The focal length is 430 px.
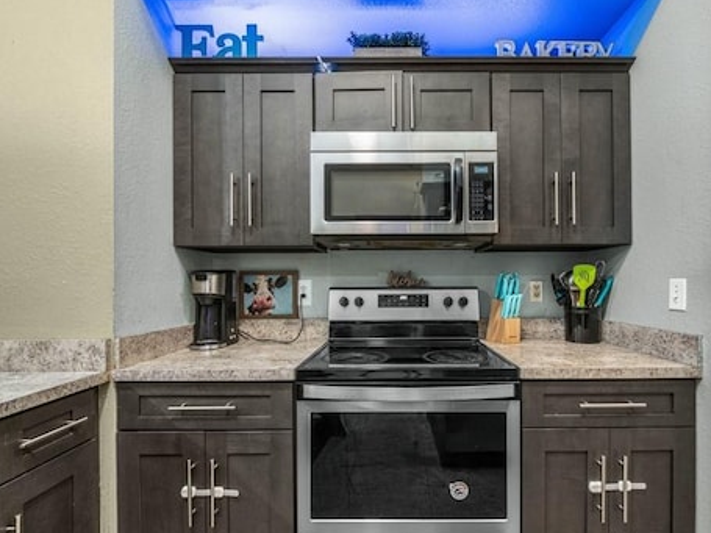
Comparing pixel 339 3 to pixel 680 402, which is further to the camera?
pixel 339 3

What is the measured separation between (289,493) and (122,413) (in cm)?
64

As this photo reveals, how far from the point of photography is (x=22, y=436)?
1.27m

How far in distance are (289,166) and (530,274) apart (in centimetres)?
130

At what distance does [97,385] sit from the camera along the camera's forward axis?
61.3 inches

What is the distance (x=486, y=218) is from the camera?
177 centimetres

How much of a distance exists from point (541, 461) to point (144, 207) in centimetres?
176

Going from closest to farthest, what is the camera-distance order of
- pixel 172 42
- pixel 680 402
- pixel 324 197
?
pixel 680 402 → pixel 324 197 → pixel 172 42

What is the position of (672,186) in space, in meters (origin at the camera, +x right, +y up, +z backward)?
(1.20, 0.30, -1.53)

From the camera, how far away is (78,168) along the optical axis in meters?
1.61

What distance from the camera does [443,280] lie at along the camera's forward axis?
7.31ft

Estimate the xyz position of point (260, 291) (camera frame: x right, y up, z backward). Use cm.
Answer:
(-48, -13, -231)

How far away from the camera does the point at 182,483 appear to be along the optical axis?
1.55 meters

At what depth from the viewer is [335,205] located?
185cm

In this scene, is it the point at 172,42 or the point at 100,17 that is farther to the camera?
the point at 172,42

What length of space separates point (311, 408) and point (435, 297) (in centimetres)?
83

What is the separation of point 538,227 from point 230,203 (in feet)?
4.47

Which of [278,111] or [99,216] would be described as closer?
[99,216]

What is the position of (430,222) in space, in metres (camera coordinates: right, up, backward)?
(0.32, 0.18, -1.79)

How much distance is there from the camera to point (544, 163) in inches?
73.6

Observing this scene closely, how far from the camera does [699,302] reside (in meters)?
1.39

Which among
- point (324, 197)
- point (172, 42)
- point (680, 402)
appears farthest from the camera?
point (172, 42)

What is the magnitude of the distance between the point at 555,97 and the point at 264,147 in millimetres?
1300
